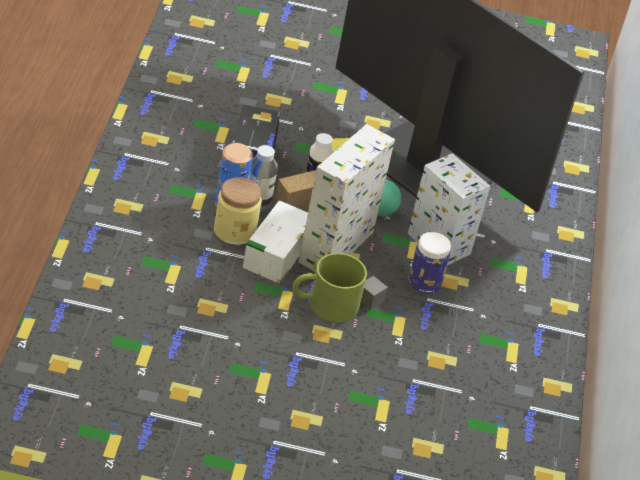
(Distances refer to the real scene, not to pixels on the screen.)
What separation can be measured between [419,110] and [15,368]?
0.909 metres

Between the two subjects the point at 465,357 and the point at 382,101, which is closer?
the point at 465,357

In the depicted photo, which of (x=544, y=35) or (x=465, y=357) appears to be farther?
(x=544, y=35)

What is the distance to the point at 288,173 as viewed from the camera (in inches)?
121.80

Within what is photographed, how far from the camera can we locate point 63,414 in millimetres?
2589

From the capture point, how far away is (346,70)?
126.44 inches

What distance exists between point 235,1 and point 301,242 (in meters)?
0.772

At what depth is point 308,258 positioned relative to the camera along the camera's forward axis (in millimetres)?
2901

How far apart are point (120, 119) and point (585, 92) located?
3.182ft

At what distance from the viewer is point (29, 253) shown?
4.117 meters

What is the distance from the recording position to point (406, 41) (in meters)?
3.059

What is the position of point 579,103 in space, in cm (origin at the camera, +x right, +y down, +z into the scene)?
(53.0, -27.9, 339.2)

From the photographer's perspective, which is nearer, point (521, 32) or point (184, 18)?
point (521, 32)

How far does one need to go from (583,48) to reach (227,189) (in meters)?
1.028

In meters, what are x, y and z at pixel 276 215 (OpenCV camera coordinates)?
(-0.076, -0.043, 2.912)

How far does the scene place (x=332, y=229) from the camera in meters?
2.829

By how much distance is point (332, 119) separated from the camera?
323.2 centimetres
